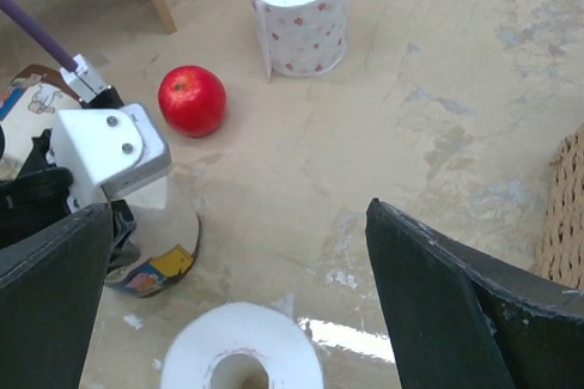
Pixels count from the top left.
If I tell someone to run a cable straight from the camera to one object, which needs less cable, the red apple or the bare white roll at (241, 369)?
the bare white roll
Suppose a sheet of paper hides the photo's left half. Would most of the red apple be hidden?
yes
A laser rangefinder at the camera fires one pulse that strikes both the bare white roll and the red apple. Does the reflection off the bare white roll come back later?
no
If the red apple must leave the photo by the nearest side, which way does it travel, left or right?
left
